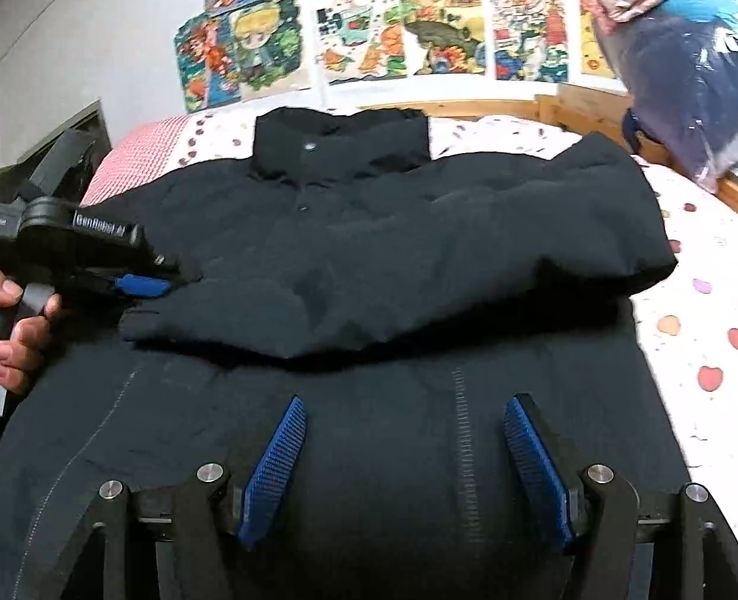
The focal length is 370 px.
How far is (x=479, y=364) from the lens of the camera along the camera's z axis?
0.15 metres

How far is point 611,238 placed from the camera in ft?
0.41

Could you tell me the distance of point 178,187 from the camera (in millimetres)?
411

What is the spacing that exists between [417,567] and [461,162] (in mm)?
414

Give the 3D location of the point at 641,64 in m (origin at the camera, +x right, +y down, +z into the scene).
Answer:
(0.399, -0.364, 0.347)

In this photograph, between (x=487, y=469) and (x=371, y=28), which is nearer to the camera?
(x=487, y=469)

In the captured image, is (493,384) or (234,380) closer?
(493,384)

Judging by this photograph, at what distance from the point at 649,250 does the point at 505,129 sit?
1.768ft

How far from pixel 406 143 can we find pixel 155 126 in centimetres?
53.7

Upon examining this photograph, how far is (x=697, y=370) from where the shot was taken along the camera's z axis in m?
0.14

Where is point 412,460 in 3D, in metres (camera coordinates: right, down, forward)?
(0.014, 0.054, 0.114)

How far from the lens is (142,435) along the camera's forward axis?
13.5 cm

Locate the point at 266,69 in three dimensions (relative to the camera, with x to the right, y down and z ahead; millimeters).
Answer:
(-382, -812, 1072)

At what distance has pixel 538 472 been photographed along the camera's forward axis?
77 mm

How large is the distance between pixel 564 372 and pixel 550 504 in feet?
0.27

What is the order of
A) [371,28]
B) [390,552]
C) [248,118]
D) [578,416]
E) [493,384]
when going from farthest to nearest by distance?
[371,28], [248,118], [493,384], [578,416], [390,552]

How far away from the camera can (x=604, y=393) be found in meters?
0.12

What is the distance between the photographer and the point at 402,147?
45.3 cm

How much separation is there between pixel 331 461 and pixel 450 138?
0.57 meters

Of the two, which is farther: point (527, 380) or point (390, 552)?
point (527, 380)

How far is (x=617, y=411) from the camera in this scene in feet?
0.37

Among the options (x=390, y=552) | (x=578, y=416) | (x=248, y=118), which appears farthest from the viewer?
(x=248, y=118)
